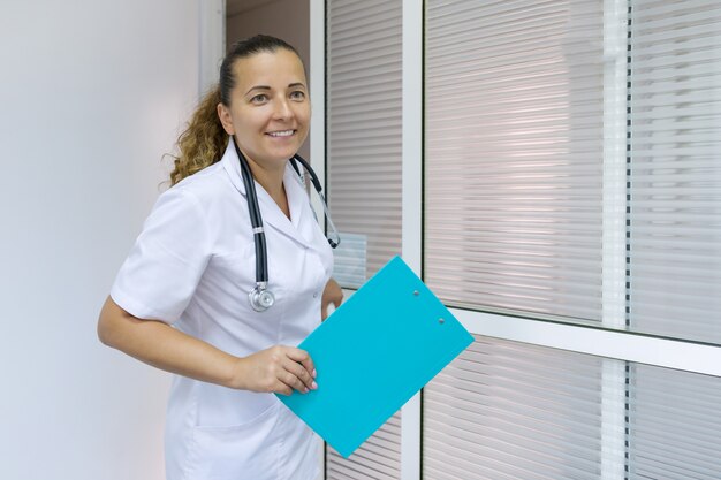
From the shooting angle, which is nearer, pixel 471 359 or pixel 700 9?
pixel 700 9

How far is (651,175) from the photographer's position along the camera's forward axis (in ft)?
4.17

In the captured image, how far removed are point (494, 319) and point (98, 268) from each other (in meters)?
1.29

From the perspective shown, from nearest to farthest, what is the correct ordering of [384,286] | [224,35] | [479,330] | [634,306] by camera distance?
[384,286]
[634,306]
[479,330]
[224,35]

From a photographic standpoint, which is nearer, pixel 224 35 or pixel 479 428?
pixel 479 428

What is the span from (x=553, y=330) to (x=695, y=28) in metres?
0.65

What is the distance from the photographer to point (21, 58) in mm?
1912

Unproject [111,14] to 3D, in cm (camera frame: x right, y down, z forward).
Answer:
(-80, -72, 209)

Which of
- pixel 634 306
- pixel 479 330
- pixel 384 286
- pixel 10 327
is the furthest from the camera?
pixel 10 327

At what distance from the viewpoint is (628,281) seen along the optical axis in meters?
1.31

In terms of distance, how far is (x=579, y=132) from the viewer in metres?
1.37

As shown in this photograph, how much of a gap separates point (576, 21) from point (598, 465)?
92 centimetres

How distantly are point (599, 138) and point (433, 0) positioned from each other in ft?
1.87

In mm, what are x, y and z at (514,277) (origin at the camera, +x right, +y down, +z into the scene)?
(348, 86, 1485)

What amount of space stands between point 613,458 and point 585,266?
15.5 inches

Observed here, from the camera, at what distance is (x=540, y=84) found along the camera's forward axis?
143 centimetres

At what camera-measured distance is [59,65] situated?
6.51 feet

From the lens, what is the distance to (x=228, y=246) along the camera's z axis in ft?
3.77

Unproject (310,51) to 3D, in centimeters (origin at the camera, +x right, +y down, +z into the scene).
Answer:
(-15, -56, 195)

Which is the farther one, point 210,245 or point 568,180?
point 568,180

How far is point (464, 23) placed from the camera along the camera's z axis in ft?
5.14

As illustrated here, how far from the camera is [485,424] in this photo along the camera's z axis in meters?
1.54

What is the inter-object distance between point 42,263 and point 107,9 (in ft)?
2.70
